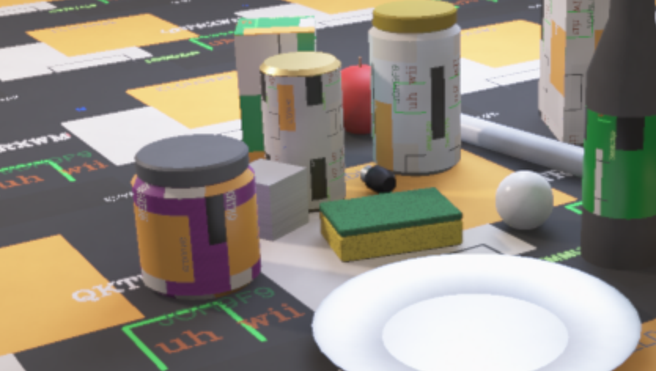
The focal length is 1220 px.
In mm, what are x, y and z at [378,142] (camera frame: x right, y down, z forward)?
(45, -38, 1089)

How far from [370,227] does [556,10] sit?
1.164 ft

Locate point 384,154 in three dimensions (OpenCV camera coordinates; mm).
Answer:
(50, -27, 1085)

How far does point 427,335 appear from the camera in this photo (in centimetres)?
78.5

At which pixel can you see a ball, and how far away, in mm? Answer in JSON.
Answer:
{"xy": [524, 200], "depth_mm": 930}

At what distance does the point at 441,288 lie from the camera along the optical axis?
84.5 centimetres

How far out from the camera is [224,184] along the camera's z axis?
2.754ft

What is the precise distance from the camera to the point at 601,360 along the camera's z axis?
2.374 feet

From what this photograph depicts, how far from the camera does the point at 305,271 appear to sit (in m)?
0.900

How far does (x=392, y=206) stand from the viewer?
941 mm

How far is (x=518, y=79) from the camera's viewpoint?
1.373 m

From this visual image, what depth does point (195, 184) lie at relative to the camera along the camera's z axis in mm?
830

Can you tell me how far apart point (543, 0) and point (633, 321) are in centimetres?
49.9

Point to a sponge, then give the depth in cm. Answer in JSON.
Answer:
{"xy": [390, 224], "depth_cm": 90.9}
